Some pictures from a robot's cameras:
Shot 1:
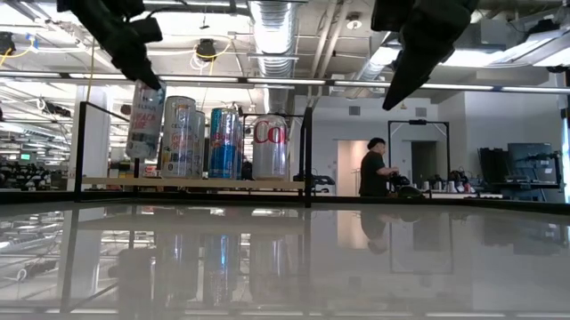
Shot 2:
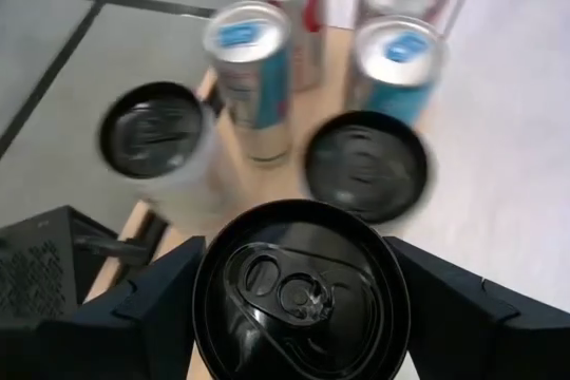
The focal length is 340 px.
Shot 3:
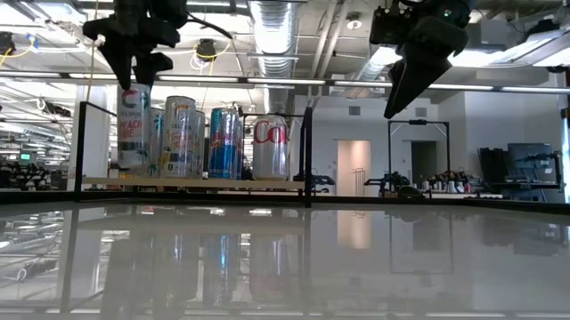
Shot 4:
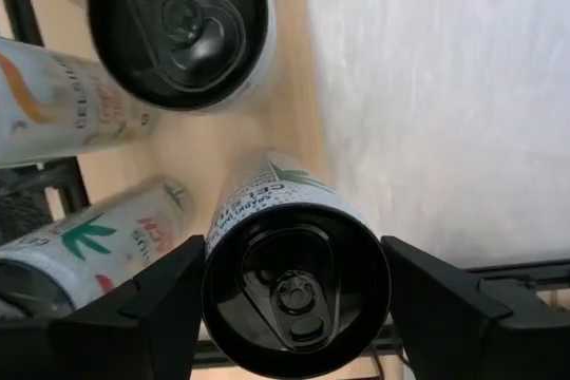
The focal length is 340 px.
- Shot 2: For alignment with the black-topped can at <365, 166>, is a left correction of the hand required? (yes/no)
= No
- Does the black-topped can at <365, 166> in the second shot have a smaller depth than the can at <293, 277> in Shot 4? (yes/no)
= No
